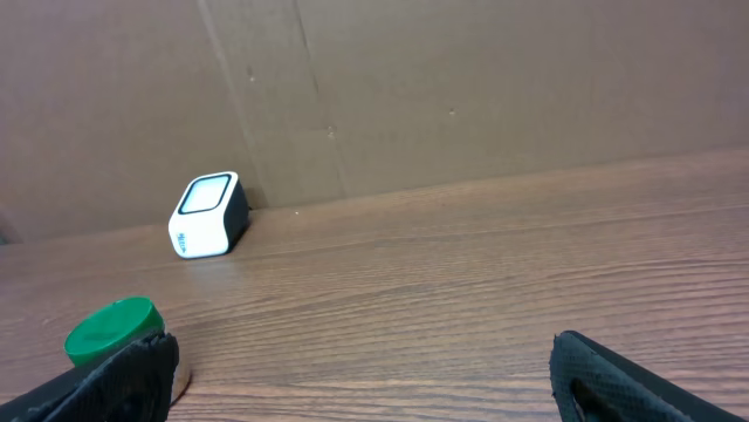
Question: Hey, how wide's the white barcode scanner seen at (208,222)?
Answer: Roughly 11.8 centimeters

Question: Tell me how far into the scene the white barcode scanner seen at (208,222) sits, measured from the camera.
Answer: Roughly 54.3 centimeters

